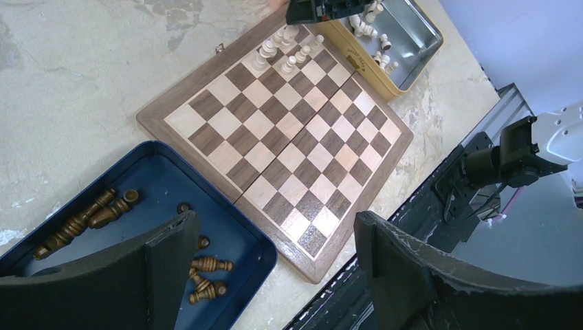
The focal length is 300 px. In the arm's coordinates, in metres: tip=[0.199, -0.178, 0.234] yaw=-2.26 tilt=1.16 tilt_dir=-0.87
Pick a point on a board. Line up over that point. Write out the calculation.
Board: at (290, 137)
Where the gripper would land: (214, 239)
Error right in the picture ≈ 0.084 m
Error up in the picture ≈ 0.130 m
Picture right, in the arm's axes = (cos(yaw), sin(yaw)) = (cos(-2.26), sin(-2.26)) = (-0.636, -0.772)
Picture up, in the arm's axes = (-sin(yaw), cos(yaw)) = (0.772, -0.636)
Move = error right · picture right + error up · picture up = 0.084 · (-0.636, -0.772) + 0.130 · (0.772, -0.636) = (0.047, -0.148) m
Target = tip + move = (0.199, -0.178) + (0.047, -0.148) = (0.246, -0.326) m
Length of the move = √(0.047² + (-0.148)²) = 0.155 m
Lined up to begin with (within 0.02 m)? 0.155 ≥ 0.02, so no
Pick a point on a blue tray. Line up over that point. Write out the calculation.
Blue tray: at (152, 171)
Where the gripper would land: (214, 239)
Error right in the picture ≈ -0.073 m
Error up in the picture ≈ 0.072 m
Picture right, in the arm's axes = (cos(yaw), sin(yaw)) = (cos(-2.26), sin(-2.26)) = (-0.636, -0.772)
Picture up, in the arm's axes = (-sin(yaw), cos(yaw)) = (0.772, -0.636)
Move = error right · picture right + error up · picture up = -0.073 · (-0.636, -0.772) + 0.072 · (0.772, -0.636) = (0.102, 0.011) m
Target = tip + move = (0.199, -0.178) + (0.102, 0.011) = (0.301, -0.167) m
Length of the move = √(0.102² + 0.011²) = 0.103 m
Lined up to begin with (within 0.02 m)? 0.103 ≥ 0.02, so no
